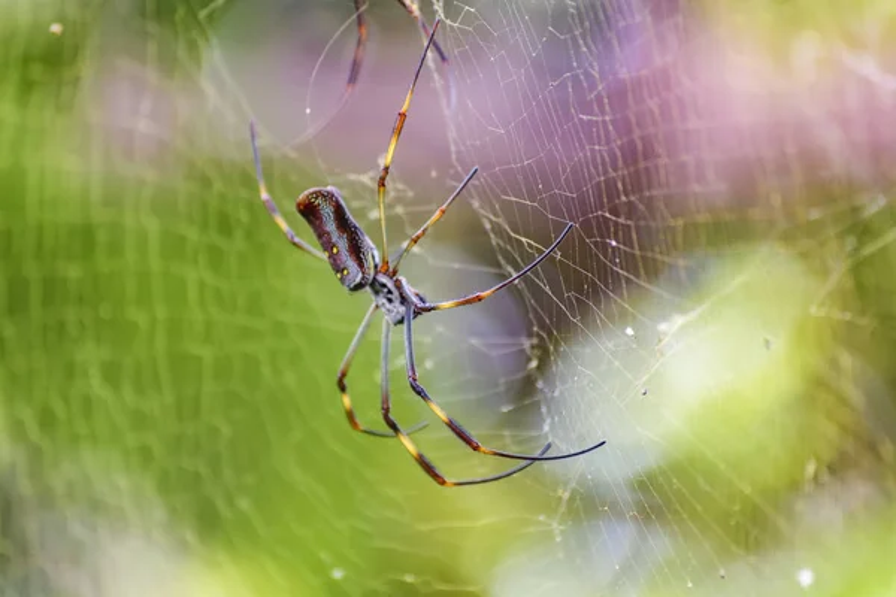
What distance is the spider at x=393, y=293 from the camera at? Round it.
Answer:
22 cm
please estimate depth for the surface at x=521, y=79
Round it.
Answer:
19 cm
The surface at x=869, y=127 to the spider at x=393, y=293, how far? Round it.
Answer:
12 cm
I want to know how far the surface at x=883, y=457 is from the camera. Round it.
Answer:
24 cm
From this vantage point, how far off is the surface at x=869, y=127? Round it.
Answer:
26 cm
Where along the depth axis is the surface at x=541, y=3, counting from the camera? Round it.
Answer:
19 cm
